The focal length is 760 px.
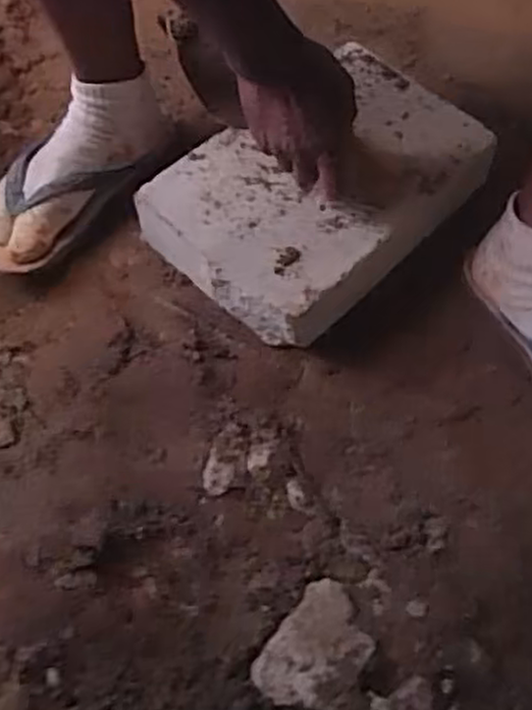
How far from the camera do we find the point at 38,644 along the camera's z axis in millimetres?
602

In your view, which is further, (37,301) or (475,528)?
(37,301)

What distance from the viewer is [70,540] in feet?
2.107

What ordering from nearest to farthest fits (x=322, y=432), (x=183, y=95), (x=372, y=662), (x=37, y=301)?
(x=372, y=662)
(x=322, y=432)
(x=37, y=301)
(x=183, y=95)

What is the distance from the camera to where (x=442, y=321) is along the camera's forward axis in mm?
735

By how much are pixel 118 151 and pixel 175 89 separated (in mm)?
155

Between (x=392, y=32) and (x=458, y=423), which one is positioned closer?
(x=458, y=423)

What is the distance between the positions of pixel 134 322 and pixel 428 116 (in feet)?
1.151

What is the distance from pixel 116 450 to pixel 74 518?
0.206 ft

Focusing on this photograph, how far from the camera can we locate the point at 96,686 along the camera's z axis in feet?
1.917

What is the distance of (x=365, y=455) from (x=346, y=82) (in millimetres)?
314

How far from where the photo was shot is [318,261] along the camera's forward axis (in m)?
0.651

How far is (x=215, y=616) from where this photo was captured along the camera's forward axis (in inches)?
24.15

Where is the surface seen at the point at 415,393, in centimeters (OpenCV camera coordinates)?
(13.6, 3.4, 68.9)

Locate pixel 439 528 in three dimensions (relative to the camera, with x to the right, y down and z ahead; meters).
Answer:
(0.140, 0.139, 0.620)

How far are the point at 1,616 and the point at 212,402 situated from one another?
230mm

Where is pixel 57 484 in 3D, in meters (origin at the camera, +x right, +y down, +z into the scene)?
(-0.174, 0.107, 0.667)

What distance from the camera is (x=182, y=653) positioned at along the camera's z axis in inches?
23.60

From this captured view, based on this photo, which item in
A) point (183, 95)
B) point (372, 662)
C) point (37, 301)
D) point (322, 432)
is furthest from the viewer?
point (183, 95)

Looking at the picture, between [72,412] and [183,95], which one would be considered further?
[183,95]

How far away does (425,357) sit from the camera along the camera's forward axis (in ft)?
2.336

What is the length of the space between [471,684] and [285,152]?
0.424 m

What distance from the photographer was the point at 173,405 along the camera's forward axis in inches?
26.95
